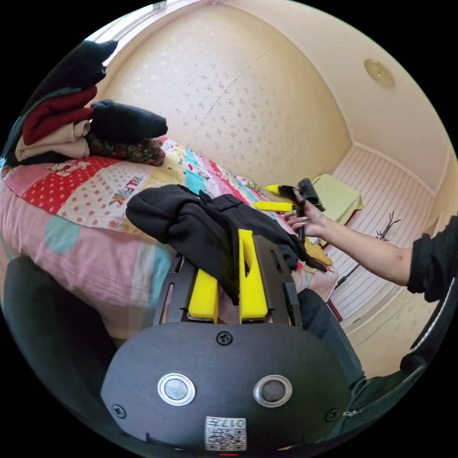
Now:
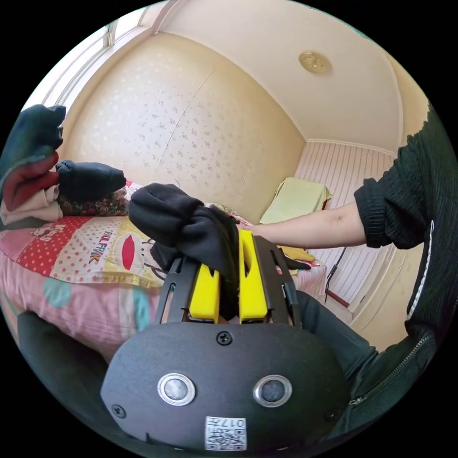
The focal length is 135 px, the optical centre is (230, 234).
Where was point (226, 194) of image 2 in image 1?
[260, 172]
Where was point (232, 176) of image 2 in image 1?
[271, 155]
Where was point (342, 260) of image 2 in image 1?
[352, 274]
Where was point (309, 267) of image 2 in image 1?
[325, 270]
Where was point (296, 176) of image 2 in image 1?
[333, 175]
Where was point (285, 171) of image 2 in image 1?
[324, 167]
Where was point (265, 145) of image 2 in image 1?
[312, 134]
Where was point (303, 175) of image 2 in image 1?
[341, 176]
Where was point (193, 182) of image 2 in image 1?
[230, 151]
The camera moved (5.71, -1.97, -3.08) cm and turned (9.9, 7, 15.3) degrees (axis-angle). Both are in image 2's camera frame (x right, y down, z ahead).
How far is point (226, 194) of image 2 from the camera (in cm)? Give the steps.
Match in image 1: (260, 172)
Lens distortion: too large to triangulate
Depth ≈ 208.6 cm
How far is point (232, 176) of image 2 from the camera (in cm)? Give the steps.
Match in image 1: (271, 155)
Lens distortion: too large to triangulate
Depth ≈ 199.9 cm
